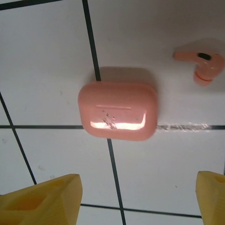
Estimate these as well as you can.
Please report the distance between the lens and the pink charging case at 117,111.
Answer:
It's 128 millimeters away.
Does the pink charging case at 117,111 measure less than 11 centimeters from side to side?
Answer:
yes
